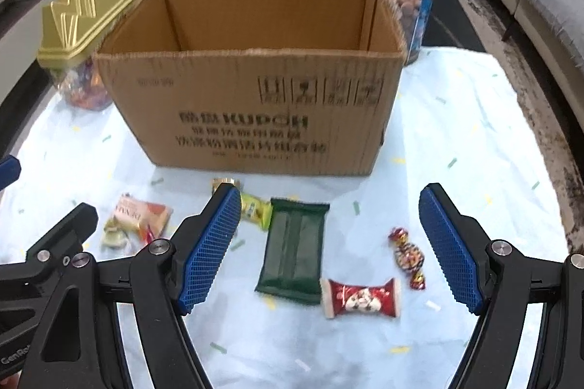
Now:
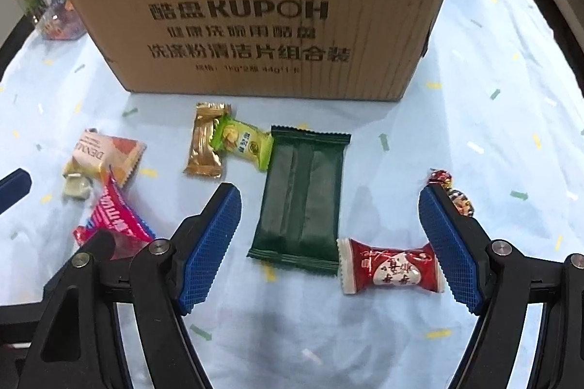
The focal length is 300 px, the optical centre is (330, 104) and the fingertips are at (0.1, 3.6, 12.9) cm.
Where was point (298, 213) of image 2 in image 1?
[291, 260]
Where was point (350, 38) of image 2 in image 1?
[325, 138]
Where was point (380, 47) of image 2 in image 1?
[348, 142]
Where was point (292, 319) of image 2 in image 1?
[288, 337]
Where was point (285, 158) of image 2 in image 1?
[281, 221]
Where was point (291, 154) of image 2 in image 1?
[285, 218]
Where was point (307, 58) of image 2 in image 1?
[295, 150]
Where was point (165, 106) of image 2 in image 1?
[186, 178]
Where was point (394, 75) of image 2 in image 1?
[361, 159]
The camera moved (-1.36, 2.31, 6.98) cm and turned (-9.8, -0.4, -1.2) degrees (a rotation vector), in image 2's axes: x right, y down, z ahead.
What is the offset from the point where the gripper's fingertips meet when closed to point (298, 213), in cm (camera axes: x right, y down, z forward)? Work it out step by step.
Same point in image 1: (291, 260)
Lens distortion: too large to triangulate
Depth by eye ≈ 17.1 cm
Right of the camera ≈ -1.9 cm
Down from the camera ≈ 6.5 cm
From the fingertips = (right, down, depth) - fingertips = (-1.9, 6.5, 17.1) - (0.1, 3.6, 12.9) = (-2.0, 2.9, 4.2) cm
Is that point where the fingertips would close? no
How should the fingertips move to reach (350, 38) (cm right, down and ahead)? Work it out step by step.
Same point in image 1: (325, 138)
Lens distortion: small
Without the rotation = (325, 138) rotated by (9.8, 0.4, 1.2) degrees = (327, 86)
Shift in y = 86 - 38 = 48 px
Pixels from centre = 86 - 104 = -18 px
Depth = (focal length × move down - pixels from centre × move ahead) / shift = (300 × 2.31 - (-18) × 6.98) / 48 = (693 - (-125.64)) / 48 = 818.64 / 48 = 17.1 cm
Right of the camera ≈ 1.2 cm
Down from the camera ≈ -3.9 cm
From the fingertips = (right, down, depth) - fingertips = (1.2, -3.9, 17.1) - (0.1, 3.6, 12.9) = (1.1, -7.5, 4.2) cm
Is that point where the fingertips would close? no
